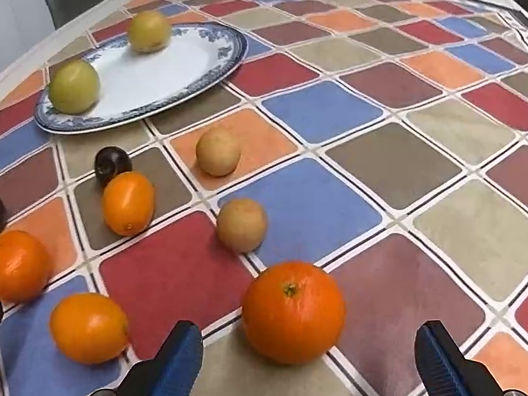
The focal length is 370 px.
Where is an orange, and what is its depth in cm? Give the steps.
Position in the image: (295, 309)
Edge pixels: (242, 313), (344, 313)
Span in pixels = 344 − 242 = 102 px
True span ≈ 3.8 cm
Distance = focal length × true span / span in pixels = 370 × 3.8 / 102 = 13.8 cm
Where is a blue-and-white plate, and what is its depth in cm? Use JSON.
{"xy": [140, 86], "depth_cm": 28.4}
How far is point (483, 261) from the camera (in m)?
0.176
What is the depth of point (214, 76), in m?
0.267
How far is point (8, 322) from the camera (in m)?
0.145
